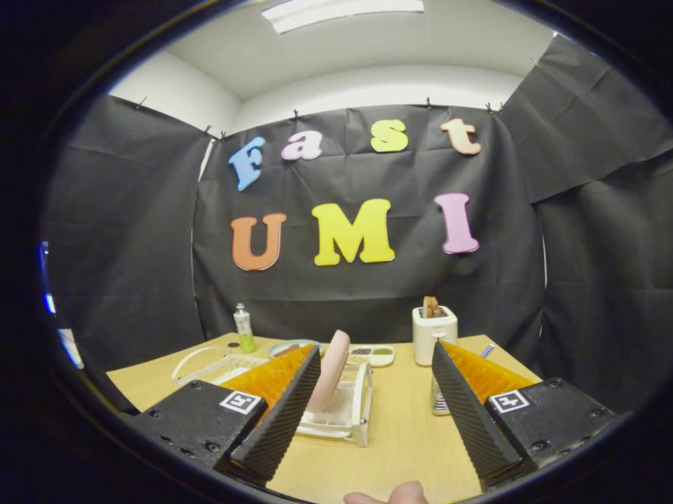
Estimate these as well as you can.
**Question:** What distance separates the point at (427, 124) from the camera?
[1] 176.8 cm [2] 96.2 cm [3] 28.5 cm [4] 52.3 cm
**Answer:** [2] 96.2 cm

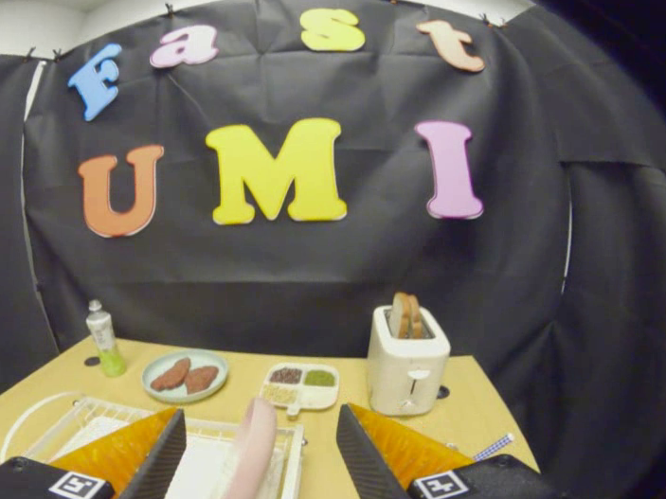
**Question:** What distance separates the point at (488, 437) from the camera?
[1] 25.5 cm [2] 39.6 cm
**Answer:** [2] 39.6 cm

